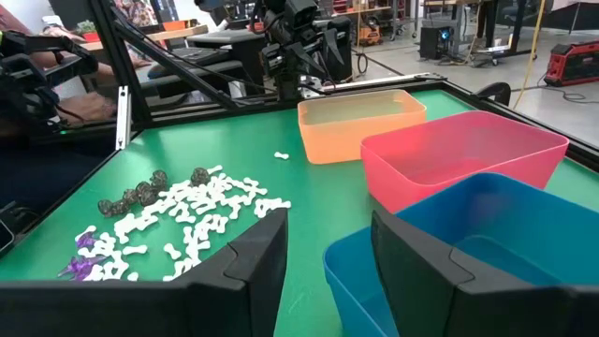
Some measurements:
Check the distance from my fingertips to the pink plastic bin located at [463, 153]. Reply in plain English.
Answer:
roughly 14.7 inches
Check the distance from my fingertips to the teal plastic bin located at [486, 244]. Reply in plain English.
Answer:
roughly 9.7 inches
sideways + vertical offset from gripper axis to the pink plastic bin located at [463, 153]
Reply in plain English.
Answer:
The gripper should go 8.3 inches right and 2.7 inches down.
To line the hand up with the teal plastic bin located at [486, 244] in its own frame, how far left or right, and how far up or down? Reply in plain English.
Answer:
To center the teal plastic bin located at [486, 244] on the tool axis, the gripper moves 6.5 inches right and 4.4 inches down.
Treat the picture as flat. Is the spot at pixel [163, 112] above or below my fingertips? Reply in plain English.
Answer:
The spot at pixel [163, 112] appears above the fingertips in the picture.
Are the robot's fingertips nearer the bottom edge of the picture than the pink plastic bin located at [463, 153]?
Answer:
Yes.
